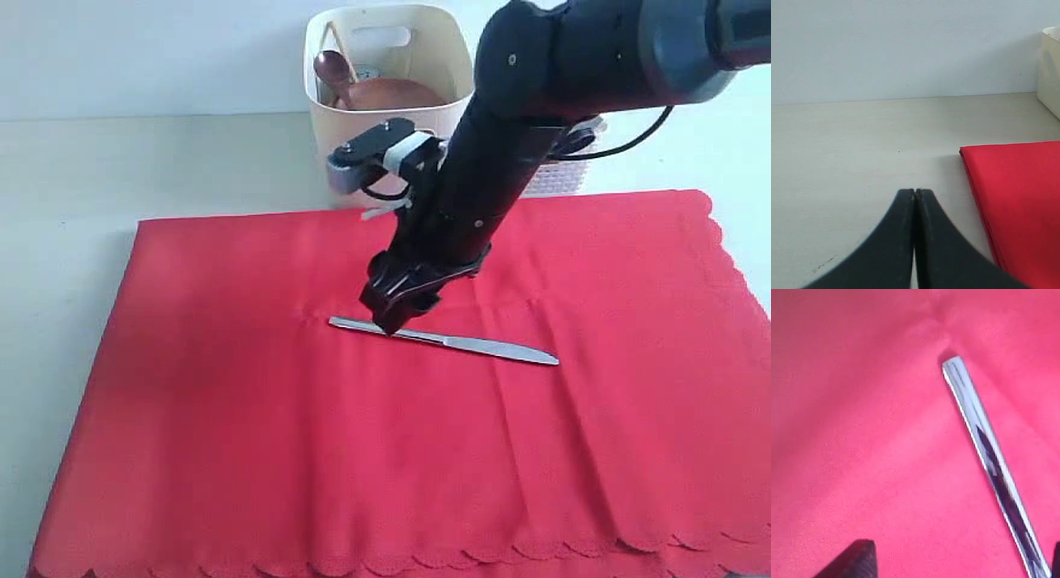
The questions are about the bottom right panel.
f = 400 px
Q1. How big is the gap between the gripper tips and the knife seen at (997, 482) in cm?
A1. About 6.6 centimetres

